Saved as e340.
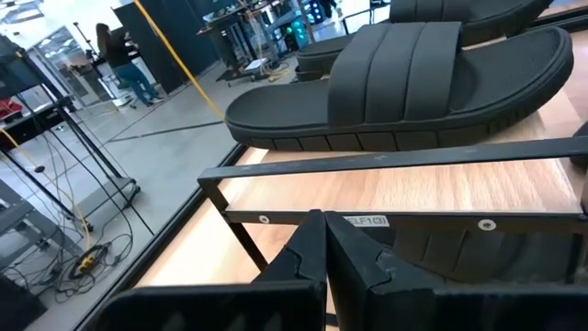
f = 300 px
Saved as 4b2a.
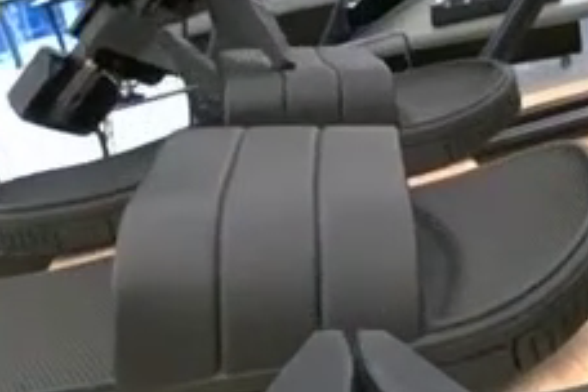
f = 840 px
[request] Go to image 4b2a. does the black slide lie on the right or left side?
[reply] left
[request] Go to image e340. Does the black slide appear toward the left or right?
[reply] right
